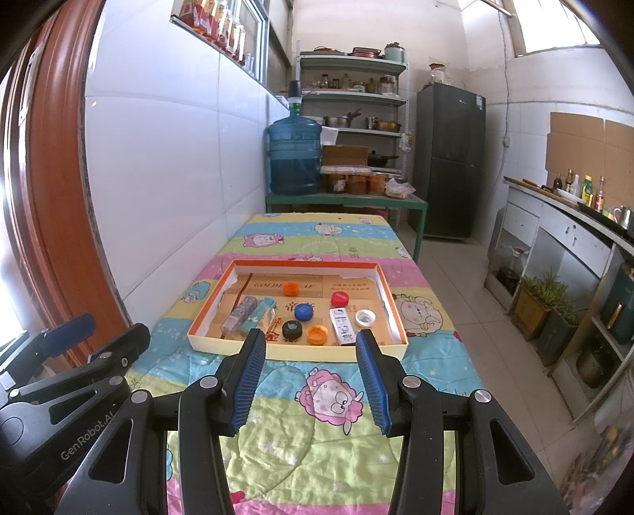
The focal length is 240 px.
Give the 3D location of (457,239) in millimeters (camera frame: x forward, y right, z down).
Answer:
(2122, 1433, -316)

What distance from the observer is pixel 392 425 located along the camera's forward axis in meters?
0.062

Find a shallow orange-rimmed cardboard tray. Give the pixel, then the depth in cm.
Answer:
[390,300], 38.1 cm

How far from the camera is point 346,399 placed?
256mm

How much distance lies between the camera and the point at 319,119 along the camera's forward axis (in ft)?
6.217

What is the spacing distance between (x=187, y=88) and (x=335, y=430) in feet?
2.105

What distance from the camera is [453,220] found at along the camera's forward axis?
1.998 meters

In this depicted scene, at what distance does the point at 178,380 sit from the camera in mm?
263

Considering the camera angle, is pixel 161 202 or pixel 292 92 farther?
pixel 292 92

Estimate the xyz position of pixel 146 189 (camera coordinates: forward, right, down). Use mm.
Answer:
(319, -274, -135)

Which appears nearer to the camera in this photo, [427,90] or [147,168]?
[147,168]

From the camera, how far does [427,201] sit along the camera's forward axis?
75.90 inches

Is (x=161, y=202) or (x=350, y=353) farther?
(x=161, y=202)

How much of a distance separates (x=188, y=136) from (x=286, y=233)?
39.7cm

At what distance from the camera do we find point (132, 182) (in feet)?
0.924

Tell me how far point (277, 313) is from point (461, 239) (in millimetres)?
2338

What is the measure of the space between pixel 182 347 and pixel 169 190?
11.28 inches

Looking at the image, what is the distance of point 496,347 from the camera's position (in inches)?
36.05
